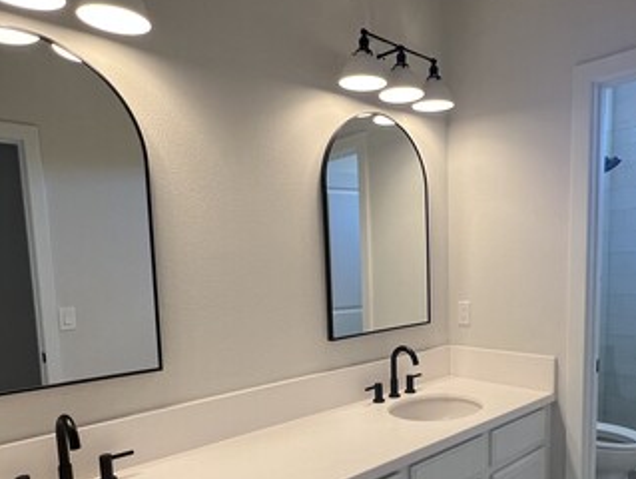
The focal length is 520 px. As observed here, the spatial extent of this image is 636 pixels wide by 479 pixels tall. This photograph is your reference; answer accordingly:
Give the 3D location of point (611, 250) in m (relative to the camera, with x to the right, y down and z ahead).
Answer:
(1.94, 0.09, 3.32)

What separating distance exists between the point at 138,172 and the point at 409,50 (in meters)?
1.30

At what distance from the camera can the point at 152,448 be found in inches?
59.9

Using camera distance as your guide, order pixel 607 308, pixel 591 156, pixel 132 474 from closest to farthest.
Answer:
pixel 132 474 < pixel 591 156 < pixel 607 308

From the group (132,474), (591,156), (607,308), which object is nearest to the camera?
(132,474)

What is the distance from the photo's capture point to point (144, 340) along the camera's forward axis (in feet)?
5.20

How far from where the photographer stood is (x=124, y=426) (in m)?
1.49

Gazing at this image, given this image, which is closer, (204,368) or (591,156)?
(204,368)

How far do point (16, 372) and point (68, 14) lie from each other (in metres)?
0.96

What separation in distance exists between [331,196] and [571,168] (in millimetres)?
952

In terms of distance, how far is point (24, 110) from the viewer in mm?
1502

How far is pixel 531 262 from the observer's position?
218 centimetres

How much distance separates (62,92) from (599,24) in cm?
185

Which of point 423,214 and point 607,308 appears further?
point 607,308

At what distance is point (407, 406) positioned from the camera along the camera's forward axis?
206 centimetres

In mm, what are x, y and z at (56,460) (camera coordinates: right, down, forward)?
(-700, 603, 1378)

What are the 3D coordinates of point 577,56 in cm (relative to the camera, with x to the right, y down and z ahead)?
(101, -68, 209)

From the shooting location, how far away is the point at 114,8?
148cm

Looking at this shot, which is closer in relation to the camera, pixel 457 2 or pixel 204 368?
pixel 204 368

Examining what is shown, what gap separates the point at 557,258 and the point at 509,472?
2.90 feet

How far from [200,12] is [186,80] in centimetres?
22

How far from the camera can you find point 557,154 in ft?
6.95

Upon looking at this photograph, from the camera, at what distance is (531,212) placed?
2.19 m
